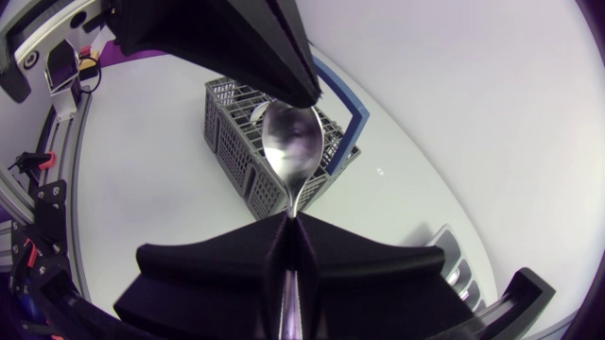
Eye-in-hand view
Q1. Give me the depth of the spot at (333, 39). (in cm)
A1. 81.9cm

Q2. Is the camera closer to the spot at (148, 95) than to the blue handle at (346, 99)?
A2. No

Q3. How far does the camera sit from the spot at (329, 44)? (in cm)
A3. 84.8cm

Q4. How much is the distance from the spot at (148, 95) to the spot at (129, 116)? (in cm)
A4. 7.9cm

